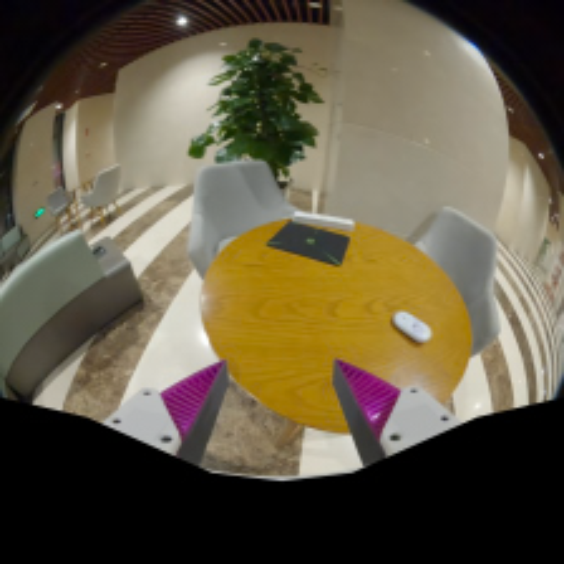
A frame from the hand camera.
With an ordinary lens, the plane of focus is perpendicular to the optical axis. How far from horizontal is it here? 49 degrees
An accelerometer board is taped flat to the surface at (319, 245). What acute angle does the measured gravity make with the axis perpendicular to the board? 0 degrees
